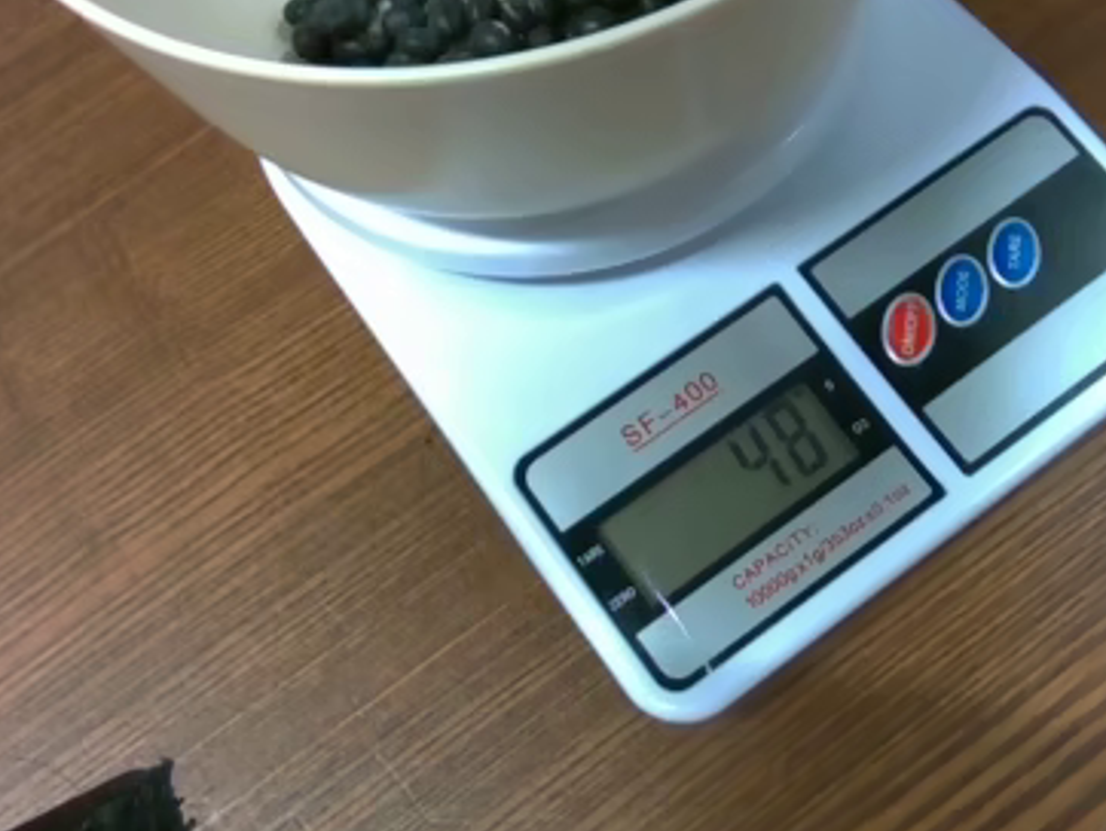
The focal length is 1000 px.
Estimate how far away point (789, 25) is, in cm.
14.9
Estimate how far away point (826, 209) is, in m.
0.211
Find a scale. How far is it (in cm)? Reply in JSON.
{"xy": [740, 413], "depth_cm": 20.1}
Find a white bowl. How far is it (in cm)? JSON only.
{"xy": [530, 132], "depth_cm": 14.4}
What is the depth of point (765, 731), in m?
0.202
